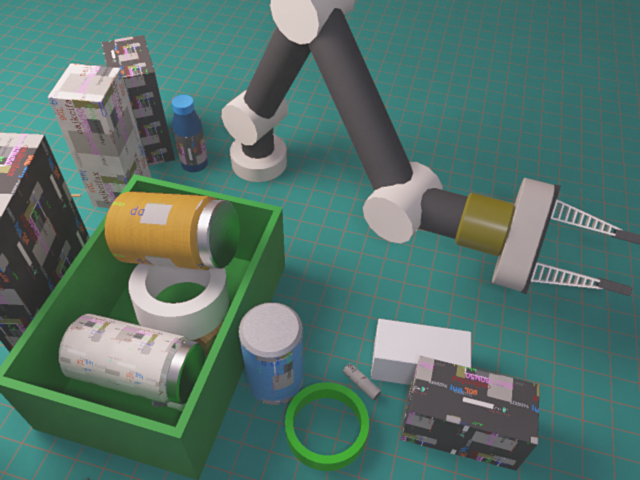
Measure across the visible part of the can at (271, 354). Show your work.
True span ≈ 6.3 cm
Opposite edges: (243, 354), (302, 354)
Span in the image = 302 − 243 = 59 px
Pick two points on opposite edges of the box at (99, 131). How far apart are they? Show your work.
True span ≈ 9.2 cm
Opposite edges: (68, 144), (133, 118)
Span in the image = √((133 − 68)² + (144 − 118)²) = 70 px
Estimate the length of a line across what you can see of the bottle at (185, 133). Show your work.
True span ≈ 4.0 cm
Opposite edges: (175, 136), (202, 130)
Span in the image = √((202 − 175)² + (136 − 130)²) = 28 px
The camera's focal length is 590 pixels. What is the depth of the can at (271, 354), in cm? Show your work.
Distance = focal length × true span / span in the image = 590 × 6.3 / 59 = 63.0 cm
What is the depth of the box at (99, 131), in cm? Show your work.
Distance = focal length × true span / span in the image = 590 × 9.2 / 70 = 77.5 cm
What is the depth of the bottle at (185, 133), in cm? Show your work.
Distance = focal length × true span / span in the image = 590 × 4.0 / 28 = 84.3 cm
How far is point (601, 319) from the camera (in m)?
0.771
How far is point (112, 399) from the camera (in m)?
0.687
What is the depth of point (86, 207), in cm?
88.1
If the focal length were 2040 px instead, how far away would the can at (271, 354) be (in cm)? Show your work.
Distance = focal length × true span / span in the image = 2040 × 6.3 / 59 = 217.8 cm
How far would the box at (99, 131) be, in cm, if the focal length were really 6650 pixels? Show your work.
Distance = focal length × true span / span in the image = 6650 × 9.2 / 70 = 874.0 cm
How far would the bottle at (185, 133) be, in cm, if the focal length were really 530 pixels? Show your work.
Distance = focal length × true span / span in the image = 530 × 4.0 / 28 = 75.7 cm
